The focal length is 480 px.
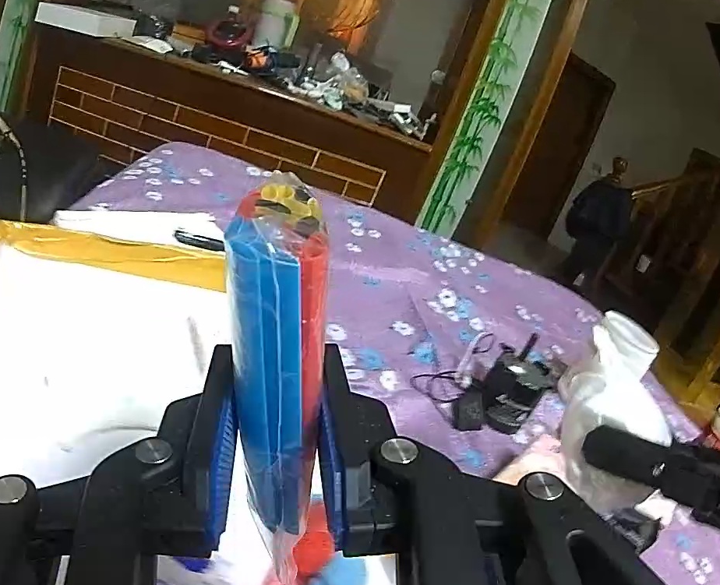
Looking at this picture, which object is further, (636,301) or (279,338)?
(636,301)

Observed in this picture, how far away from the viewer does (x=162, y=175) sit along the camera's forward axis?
0.555 meters

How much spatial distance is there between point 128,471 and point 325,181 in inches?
49.15

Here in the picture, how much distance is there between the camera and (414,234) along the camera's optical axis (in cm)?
77.4

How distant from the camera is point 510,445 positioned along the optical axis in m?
0.400

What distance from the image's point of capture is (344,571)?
203mm

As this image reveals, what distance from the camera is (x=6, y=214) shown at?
81.6cm

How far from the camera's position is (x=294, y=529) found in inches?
4.60

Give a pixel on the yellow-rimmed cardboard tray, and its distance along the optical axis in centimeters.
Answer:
(111, 245), 31.2 centimeters

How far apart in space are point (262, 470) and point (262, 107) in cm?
117.7

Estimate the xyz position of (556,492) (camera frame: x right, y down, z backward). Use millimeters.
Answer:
(35, 35, -74)

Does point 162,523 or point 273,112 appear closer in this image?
point 162,523

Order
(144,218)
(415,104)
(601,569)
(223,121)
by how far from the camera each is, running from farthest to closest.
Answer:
(415,104) > (223,121) > (144,218) > (601,569)

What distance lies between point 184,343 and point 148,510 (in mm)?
246

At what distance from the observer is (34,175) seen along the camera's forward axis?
34.60 inches

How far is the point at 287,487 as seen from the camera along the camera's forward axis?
0.352ft

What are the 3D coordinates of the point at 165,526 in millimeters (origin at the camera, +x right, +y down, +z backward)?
(-29, 38, -66)

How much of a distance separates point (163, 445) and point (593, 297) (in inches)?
145.17
